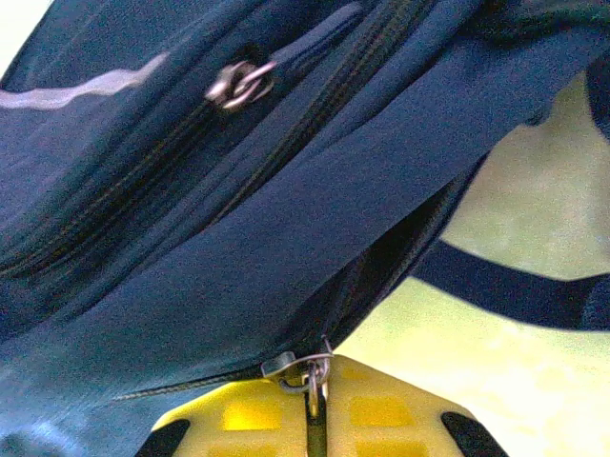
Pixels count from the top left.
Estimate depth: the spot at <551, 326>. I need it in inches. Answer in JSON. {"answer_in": 6.1}
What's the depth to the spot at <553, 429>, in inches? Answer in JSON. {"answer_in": 5.9}
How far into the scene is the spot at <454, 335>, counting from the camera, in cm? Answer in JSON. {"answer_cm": 16.9}
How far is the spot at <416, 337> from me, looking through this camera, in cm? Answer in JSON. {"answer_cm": 17.5}
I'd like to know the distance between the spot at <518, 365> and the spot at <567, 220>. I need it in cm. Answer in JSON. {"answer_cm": 6.6}
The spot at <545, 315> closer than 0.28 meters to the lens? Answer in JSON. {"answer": true}
